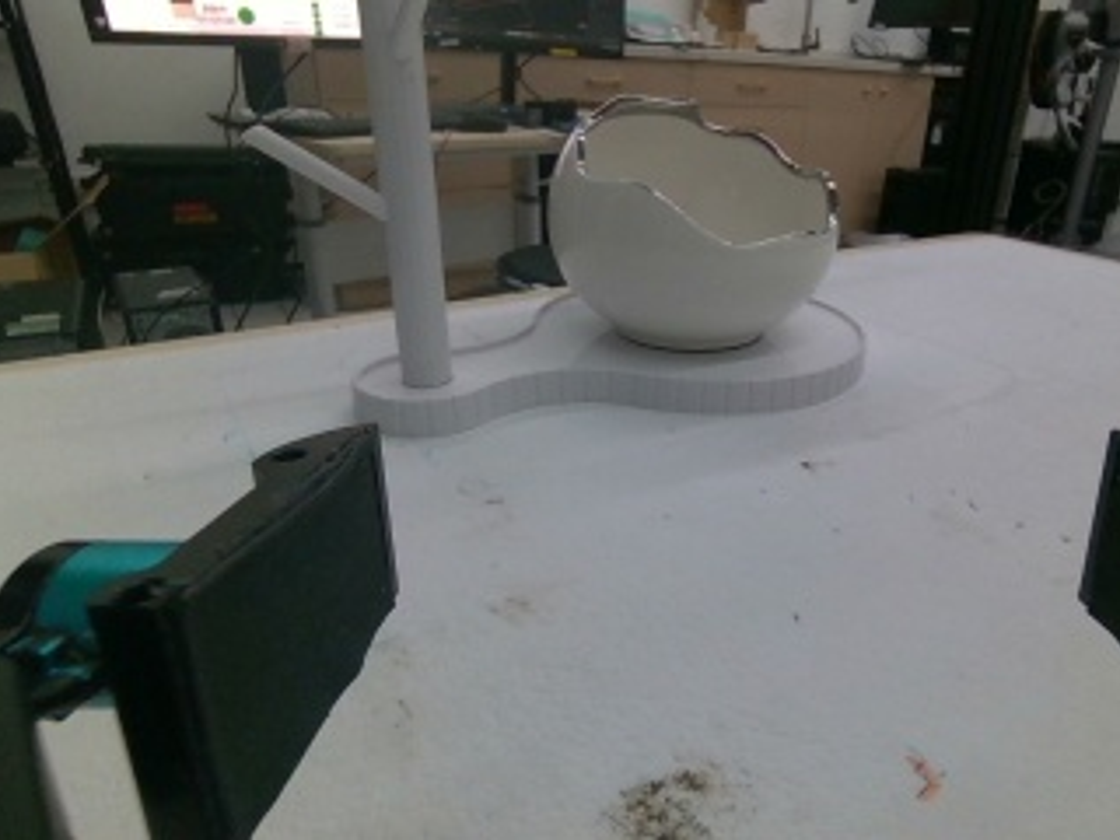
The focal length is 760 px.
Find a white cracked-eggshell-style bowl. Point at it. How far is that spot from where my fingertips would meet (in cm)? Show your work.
Where the fingertips would meet: at (726, 470), depth: about 11.4 cm
White cracked-eggshell-style bowl: at (691, 225), depth: about 30.1 cm
Ahead = object depth - fingertip depth = 30.1 - 11.4 = 18.7 cm
Right of the fingertips: about 0.2 cm
Down from the fingertips: about -8.5 cm
Straight-line distance = sqrt(ahead^2 + right^2 + down^2) = sqrt(18.7^2 + 0.2^2 + (-8.5)^2) = 20.5 cm
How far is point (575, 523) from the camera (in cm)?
24.4
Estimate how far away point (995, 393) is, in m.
0.36
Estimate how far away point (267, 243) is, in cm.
231.0
